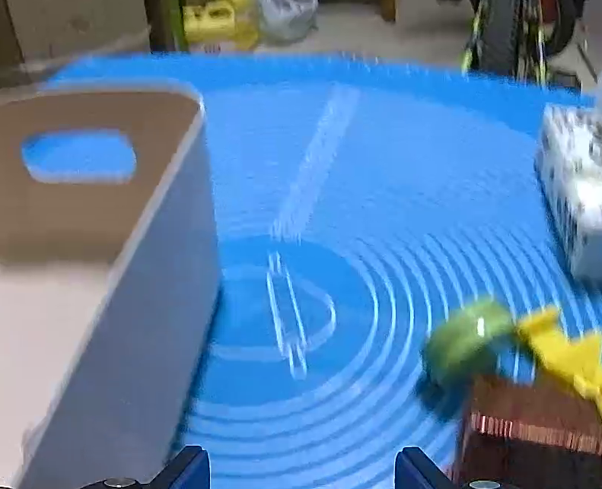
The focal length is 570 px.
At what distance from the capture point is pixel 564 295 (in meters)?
0.314

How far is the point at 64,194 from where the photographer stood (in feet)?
1.086

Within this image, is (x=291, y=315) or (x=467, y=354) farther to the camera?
(x=291, y=315)

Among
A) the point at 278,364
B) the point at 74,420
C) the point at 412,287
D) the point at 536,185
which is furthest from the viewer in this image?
the point at 536,185

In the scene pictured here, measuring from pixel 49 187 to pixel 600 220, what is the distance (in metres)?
0.328

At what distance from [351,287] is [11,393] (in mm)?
204

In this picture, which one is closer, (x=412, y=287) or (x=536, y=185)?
(x=412, y=287)

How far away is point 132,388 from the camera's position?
19.4 centimetres

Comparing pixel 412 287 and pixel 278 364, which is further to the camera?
pixel 412 287

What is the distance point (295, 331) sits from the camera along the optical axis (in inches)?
12.07

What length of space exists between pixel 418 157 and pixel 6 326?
1.028 feet

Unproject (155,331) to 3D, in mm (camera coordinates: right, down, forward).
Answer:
(-56, 32, 213)

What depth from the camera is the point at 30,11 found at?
2.861ft

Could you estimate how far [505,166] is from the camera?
41.4 centimetres

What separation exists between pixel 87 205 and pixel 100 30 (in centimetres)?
88.9

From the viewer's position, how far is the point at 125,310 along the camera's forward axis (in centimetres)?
18.3

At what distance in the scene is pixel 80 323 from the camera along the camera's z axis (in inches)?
12.51

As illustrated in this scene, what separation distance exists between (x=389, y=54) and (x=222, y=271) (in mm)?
1491

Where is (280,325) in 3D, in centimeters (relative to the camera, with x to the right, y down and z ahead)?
(-1.1, 4.4, 31.0)

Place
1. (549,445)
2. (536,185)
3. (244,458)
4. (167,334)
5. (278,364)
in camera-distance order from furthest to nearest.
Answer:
(536,185) > (278,364) > (244,458) > (167,334) > (549,445)

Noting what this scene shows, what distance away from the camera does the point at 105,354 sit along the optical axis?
16.8 cm

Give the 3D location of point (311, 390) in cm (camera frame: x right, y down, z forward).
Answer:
(0.5, 7.2, 27.7)

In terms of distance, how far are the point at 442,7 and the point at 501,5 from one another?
4.728 feet
